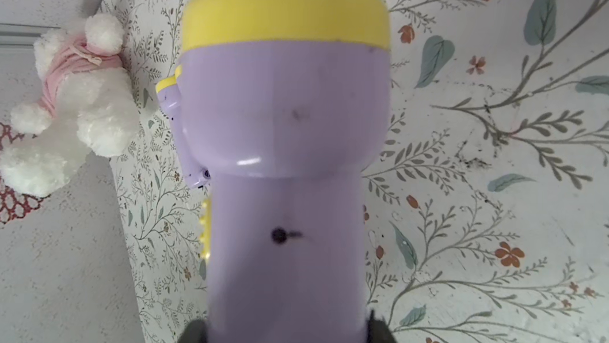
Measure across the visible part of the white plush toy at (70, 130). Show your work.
True size: about 25.2 cm
Edges: (49, 194), (111, 14)
Size in pixels = sqrt((111 - 49)^2 + (194 - 14)^2) = 190 px
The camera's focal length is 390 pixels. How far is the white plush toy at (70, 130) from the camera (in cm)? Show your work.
Distance from the camera = focal length * true size / size in pixels = 390 * 25.2 / 190 = 51.7 cm
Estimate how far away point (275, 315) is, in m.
0.075
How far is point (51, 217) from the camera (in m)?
0.719
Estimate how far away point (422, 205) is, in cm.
26.0
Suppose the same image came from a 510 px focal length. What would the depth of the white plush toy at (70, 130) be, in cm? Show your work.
Distance from the camera = focal length * true size / size in pixels = 510 * 25.2 / 190 = 67.6 cm
